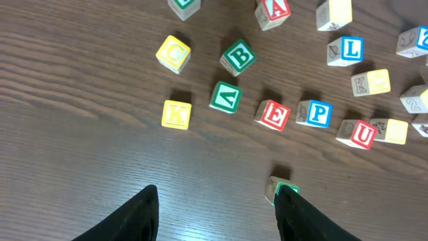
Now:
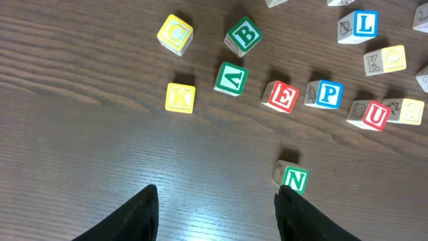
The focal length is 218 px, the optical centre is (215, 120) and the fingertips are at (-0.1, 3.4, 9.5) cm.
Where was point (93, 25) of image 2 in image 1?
[95, 42]
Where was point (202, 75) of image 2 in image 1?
[198, 92]
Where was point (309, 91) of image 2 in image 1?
[300, 110]
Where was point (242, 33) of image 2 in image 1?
[237, 55]
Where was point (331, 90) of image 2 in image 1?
[321, 110]
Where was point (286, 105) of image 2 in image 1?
[278, 123]
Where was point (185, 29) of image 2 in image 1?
[183, 49]
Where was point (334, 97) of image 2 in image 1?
[324, 116]
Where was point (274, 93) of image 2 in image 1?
[266, 111]
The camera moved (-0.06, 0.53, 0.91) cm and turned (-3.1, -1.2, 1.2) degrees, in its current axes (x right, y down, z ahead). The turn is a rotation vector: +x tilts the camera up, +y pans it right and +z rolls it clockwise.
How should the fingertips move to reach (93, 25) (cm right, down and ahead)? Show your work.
Same point in image 1: (95, 42)
Lens distortion: small
Without the rotation = (95, 42) rotated by (3.1, 1.2, -1.2) degrees = (97, 32)
Shift in y = 32 - 25 = 7 px, too small to triangulate
Estimated depth ≈ 25.4 cm
Right of the camera ≈ -14.4 cm
Down from the camera ≈ -11.3 cm
From the fingertips = (right, down, depth) - fingertips = (-14.4, -11.3, 25.4) - (-0.1, 3.4, 9.5) = (-14.3, -14.7, 15.9) cm
Between the fingers? no
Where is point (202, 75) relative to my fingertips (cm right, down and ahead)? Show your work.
Same point in image 1: (198, 92)
Lens distortion: small
Without the rotation = (198, 92) rotated by (3.1, 1.2, -1.2) degrees = (202, 80)
Shift in y = 80 - 75 = 5 px, too small to triangulate
Estimated depth ≈ 27.0 cm
Right of the camera = (x - centre x) · depth / focal length = (202 - 215) · 27.0 / 218 = -1.6 cm
Down from the camera = (y - centre y) · depth / focal length = (75 - 120) · 27.0 / 218 = -5.6 cm
From the fingertips = (right, down, depth) - fingertips = (-1.6, -5.6, 27.0) - (-0.1, 3.4, 9.5) = (-1.5, -9.0, 17.5) cm
Between the fingers? no
